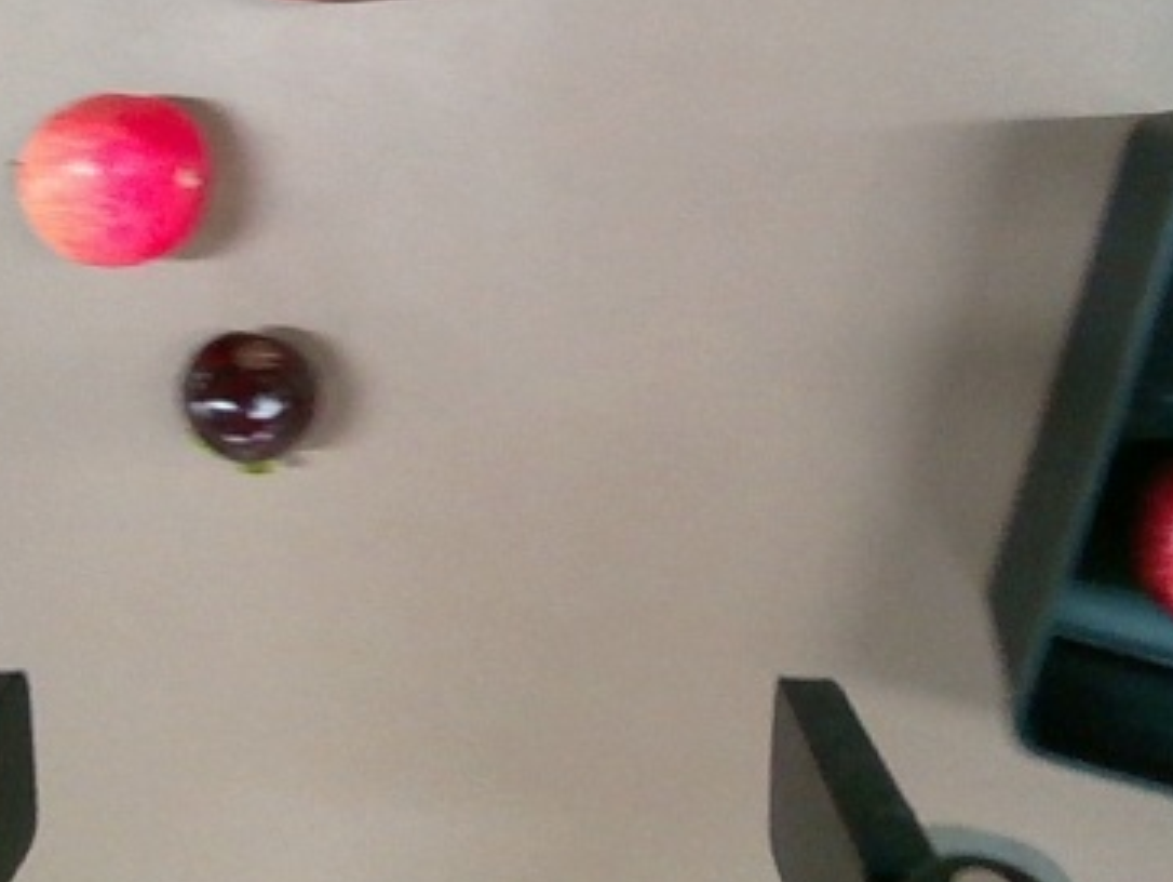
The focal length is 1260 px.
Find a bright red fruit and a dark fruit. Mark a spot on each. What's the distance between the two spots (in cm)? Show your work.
Bright red fruit: at (115, 173), depth ≈ 51.7 cm
Dark fruit: at (251, 384), depth ≈ 53.9 cm
Offset in the image plane ≈ 10.3 cm
Depth offset = 53.9 - 51.7 = 2.2 cm
Total distance = √(offset in the image plane² + depth offset²) = √(10.3² + 2.2²) = 10.5 cm
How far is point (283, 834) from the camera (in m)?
0.631
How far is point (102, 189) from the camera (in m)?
0.518
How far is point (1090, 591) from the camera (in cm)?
53.6
